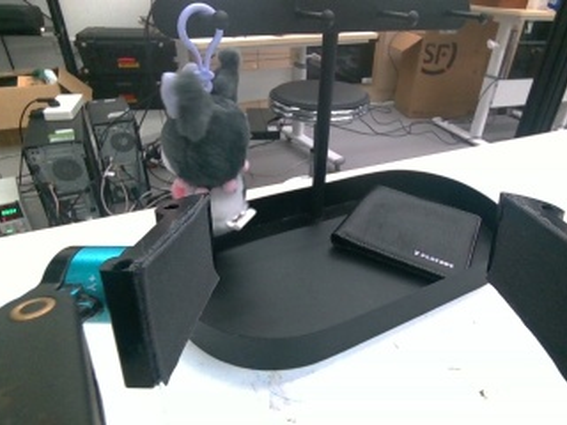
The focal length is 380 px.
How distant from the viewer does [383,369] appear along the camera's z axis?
0.233 meters

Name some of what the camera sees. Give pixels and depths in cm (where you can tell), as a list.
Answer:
- grey plush toy (206,147)
- black oval tray (298,310): 27.3 cm
- black wallet (408,232): 32.6 cm

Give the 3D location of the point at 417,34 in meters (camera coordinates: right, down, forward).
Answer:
(0.836, -1.113, 2.317)

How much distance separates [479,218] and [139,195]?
1.476 m

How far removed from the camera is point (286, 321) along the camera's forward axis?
0.867 ft

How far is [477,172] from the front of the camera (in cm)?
46.6

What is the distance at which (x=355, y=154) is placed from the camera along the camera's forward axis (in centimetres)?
201.3

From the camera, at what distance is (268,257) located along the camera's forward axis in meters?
0.322

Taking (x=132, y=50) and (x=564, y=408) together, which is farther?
(x=132, y=50)

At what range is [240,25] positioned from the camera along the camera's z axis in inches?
9.62

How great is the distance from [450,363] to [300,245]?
152mm

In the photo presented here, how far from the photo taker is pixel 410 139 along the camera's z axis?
2.235 metres

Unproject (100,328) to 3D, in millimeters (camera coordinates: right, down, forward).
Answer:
(-121, 77, 266)

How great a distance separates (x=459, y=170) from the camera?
1.540 feet

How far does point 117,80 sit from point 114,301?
2.698 m

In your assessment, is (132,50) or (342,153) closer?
(342,153)

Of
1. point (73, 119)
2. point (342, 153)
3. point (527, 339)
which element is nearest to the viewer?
point (527, 339)

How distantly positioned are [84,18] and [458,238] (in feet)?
9.138
